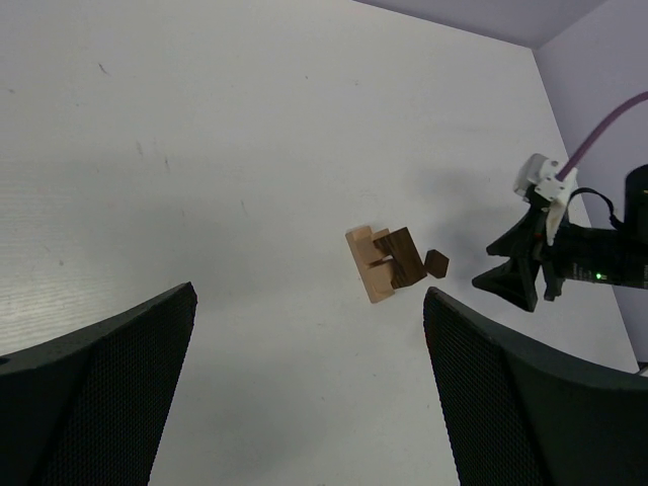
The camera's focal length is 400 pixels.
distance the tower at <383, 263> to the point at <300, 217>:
11 centimetres
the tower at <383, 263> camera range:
45 centimetres
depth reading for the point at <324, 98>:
52 centimetres
